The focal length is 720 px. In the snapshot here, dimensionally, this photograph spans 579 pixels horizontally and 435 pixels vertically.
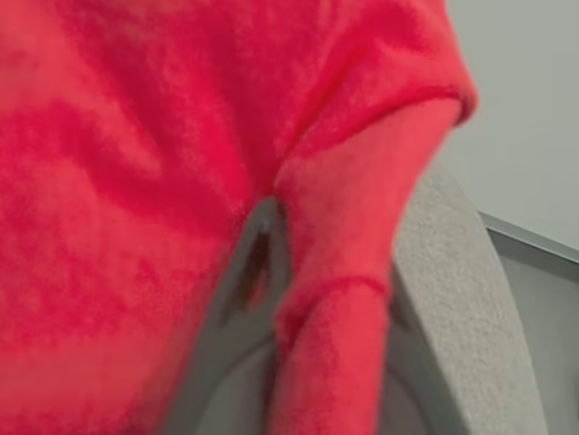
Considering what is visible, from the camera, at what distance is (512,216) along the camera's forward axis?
769 millimetres

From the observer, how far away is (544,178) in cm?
70.3

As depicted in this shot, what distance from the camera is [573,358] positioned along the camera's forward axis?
0.743 m

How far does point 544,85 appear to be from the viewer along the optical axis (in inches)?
23.19
